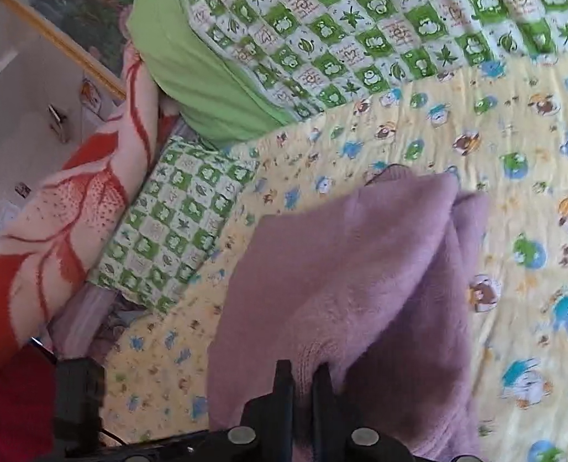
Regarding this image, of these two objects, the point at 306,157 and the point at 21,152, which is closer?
the point at 306,157

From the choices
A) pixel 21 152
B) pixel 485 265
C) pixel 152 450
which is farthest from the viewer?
pixel 21 152

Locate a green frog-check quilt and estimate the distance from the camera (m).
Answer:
[412,5], 0.299 m

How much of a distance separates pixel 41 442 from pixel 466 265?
2.381 feet

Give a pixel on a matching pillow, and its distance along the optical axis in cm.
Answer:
(170, 227), 62.1 cm

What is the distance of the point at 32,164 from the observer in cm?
248.9

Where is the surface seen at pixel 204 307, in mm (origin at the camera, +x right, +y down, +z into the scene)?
(-129, 120, 527)

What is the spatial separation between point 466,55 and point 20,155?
11.267 ft

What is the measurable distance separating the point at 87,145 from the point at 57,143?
2.518 m

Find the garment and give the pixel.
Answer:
(357, 293)

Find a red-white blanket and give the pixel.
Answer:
(54, 238)

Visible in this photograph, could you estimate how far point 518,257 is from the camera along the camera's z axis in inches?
8.22

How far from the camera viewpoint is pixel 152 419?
0.420 metres

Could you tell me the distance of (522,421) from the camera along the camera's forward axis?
0.144 metres

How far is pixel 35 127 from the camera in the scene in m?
2.463

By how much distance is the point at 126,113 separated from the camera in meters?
0.641

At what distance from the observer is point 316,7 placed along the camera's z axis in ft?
1.179

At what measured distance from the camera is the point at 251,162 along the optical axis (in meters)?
0.645

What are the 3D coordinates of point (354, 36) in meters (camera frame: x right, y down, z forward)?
(0.086, -0.255, 0.383)

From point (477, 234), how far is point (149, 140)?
0.618 metres

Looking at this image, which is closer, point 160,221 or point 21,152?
point 160,221
